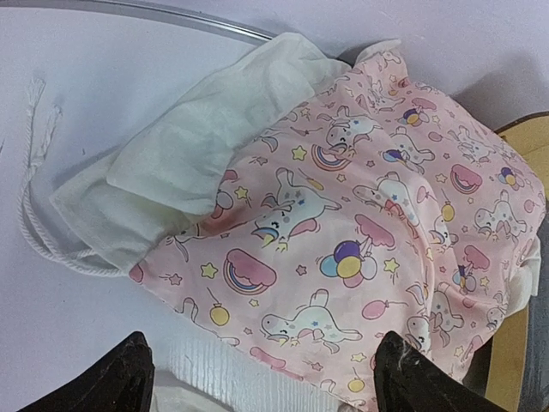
- Is the point at [381, 189] in front of the point at [118, 101], as seen from the camera? Reply YES or NO.
- YES
- Please compare the point at [371, 283] and the point at [281, 69] and say which is nearer to the camera. Use a full sentence.
- Looking at the point at [371, 283] and the point at [281, 69], the camera sits closer to the point at [371, 283].
- What's the distance from my viewpoint to the point at [14, 155], in centimeters? Use a full sentence.
- Measured from the camera, the point at [14, 155] is 17.9 centimeters away.
